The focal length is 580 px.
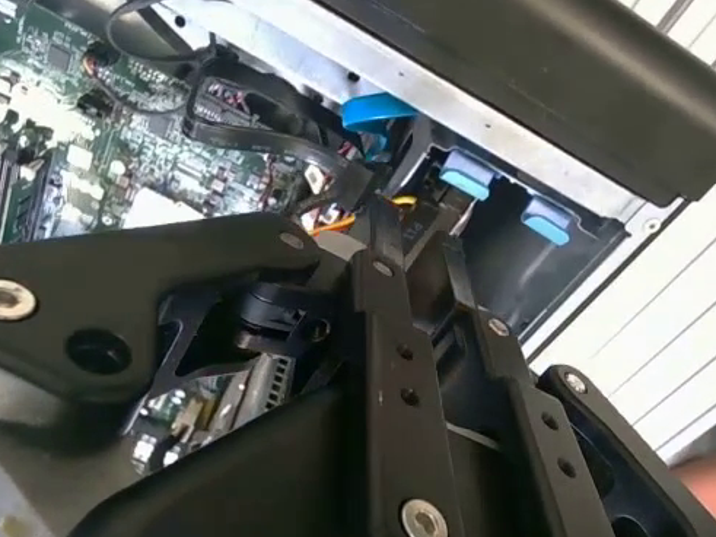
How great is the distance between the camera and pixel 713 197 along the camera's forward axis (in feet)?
1.12

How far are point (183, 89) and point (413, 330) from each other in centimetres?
27.0

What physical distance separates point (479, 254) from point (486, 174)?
0.324ft

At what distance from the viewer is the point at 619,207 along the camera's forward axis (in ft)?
0.56

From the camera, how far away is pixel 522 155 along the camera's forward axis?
0.534 feet

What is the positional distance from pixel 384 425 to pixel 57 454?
3.9cm

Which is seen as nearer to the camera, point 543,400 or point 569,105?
point 543,400

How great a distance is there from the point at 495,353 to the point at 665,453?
0.46 m

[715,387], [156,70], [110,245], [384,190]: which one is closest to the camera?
[110,245]

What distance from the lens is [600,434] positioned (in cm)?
10.5

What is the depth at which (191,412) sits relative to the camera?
0.46 meters

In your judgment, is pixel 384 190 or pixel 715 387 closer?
pixel 384 190

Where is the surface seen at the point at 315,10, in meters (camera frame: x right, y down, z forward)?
(-0.011, -0.066, 0.147)

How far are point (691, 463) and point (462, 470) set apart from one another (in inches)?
26.85

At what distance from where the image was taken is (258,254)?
0.10m

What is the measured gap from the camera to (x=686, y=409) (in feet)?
1.48

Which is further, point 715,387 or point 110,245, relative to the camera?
point 715,387

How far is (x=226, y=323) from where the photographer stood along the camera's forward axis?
0.11 m

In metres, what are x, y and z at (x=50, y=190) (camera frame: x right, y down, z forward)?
(-0.192, -0.049, 0.368)

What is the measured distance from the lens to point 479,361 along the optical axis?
112 millimetres

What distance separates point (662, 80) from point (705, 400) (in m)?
0.38

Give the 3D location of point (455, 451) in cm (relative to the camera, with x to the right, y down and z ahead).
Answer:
(1.5, 2.8, 8.9)

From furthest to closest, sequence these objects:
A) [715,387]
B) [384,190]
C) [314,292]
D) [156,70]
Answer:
[715,387]
[156,70]
[384,190]
[314,292]
